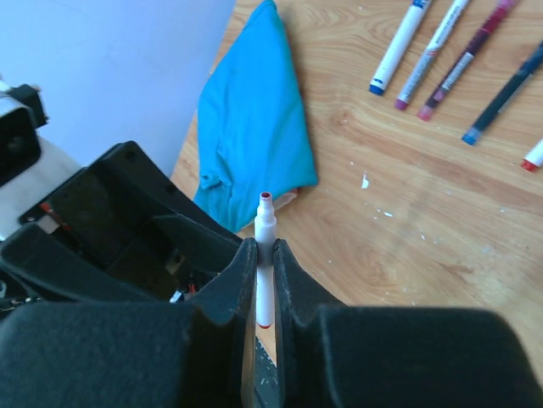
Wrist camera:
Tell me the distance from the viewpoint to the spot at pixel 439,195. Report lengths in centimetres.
Roughly 26.3 cm from the viewpoint.
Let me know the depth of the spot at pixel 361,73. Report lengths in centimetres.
Somewhere near 35.2 cm.
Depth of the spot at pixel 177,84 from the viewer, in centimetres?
Maybe 70.8 cm.
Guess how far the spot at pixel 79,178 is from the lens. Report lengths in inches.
It's roughly 7.3 in from the lens.
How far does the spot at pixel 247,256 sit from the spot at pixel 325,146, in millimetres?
roughly 277 mm
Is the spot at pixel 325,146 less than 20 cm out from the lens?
No.
